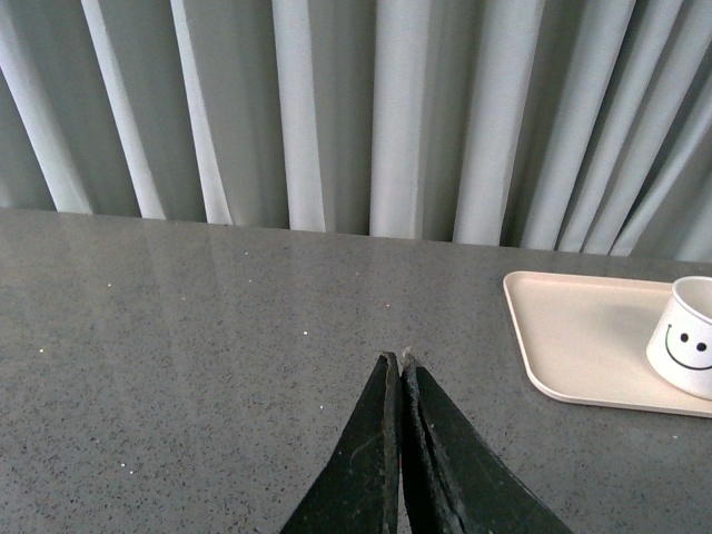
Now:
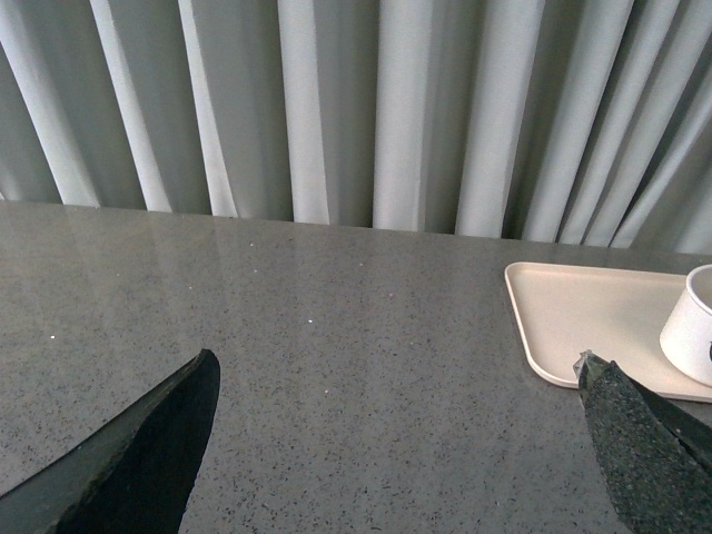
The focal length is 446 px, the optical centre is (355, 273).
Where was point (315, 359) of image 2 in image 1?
[310, 373]
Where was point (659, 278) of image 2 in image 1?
[659, 287]
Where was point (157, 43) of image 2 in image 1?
[150, 49]
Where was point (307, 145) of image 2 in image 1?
[303, 151]
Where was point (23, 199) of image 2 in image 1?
[15, 206]
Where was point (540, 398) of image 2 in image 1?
[540, 414]
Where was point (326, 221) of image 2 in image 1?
[322, 229]
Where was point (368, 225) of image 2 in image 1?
[365, 232]
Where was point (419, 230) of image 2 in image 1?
[417, 238]
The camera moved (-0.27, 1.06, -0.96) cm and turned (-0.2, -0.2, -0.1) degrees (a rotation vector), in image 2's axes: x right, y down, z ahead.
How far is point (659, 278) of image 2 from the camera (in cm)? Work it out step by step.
Same point in image 1: (659, 287)
Lens distortion: small
Corrected for the turn = (659, 287) rotated by (0.2, 0.2, 0.1) degrees = (661, 286)
Parallax in y = 286 - 278 = 8 px, too small to triangulate
Depth by eye ≈ 57.5 cm
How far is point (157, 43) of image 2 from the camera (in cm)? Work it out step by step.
Same point in image 1: (150, 49)
Lens distortion: small
Corrected for the turn = (150, 49) rotated by (0.2, 0.2, 0.1) degrees = (152, 47)
Parallax in x = 152 - 157 = -5 px, too small to triangulate
Depth by eye ≈ 60.4 cm
